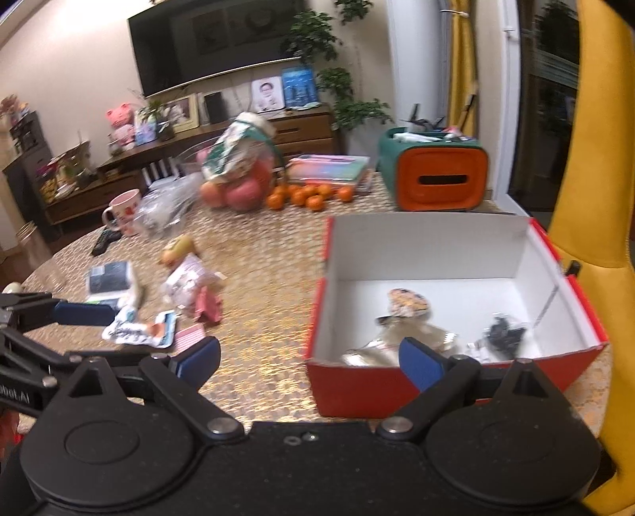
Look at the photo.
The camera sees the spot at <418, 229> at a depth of 0.36 metres.
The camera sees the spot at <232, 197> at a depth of 0.61 metres.
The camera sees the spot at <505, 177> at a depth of 1.32 metres.
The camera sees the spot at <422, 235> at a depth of 0.36 metres.
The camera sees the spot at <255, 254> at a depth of 0.51 metres.
